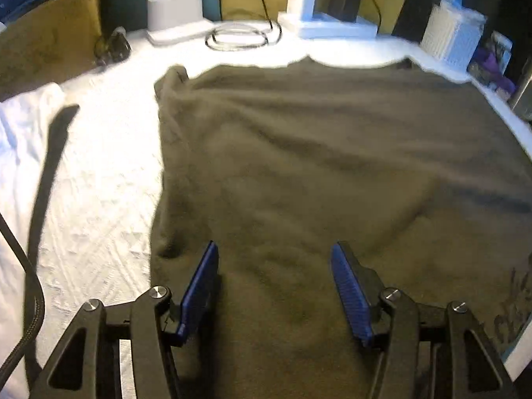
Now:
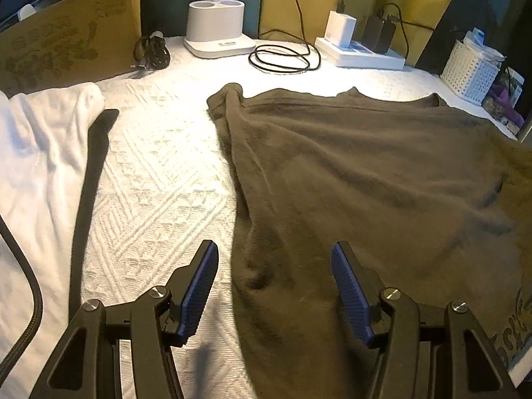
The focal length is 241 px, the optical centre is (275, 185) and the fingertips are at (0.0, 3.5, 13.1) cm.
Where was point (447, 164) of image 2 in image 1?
[418, 128]
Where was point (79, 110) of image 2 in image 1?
[40, 109]
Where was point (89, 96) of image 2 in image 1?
[49, 95]
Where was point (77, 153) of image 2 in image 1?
[38, 147]
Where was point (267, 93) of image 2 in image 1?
[212, 70]
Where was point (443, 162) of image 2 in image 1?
[409, 125]
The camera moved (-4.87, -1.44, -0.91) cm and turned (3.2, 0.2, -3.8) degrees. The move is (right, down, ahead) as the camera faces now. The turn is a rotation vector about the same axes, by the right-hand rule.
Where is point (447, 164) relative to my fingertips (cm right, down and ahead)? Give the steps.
Same point in image 1: (418, 128)
Lens distortion: too large to triangulate
Estimated depth ≈ 22.0 cm
Right of the camera ≈ 19.3 cm
Down from the camera ≈ -2.3 cm
From the fingertips = (right, down, depth) - fingertips = (19.3, -2.3, 22.0) - (0.0, 3.5, 13.1) = (19.3, -5.8, 8.9) cm
If I closed now, would that point be between the fingertips? no
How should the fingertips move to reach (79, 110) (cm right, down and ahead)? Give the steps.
Same point in image 1: (40, 109)
Lens distortion: too large to triangulate
Estimated depth ≈ 14.8 cm
Right of the camera ≈ -16.9 cm
Down from the camera ≈ -6.4 cm
From the fingertips = (right, down, depth) - fingertips = (-16.9, -6.4, 14.8) - (0.0, 3.5, 13.1) = (-16.9, -9.9, 1.7) cm
If I closed now, would that point be between the fingertips? no
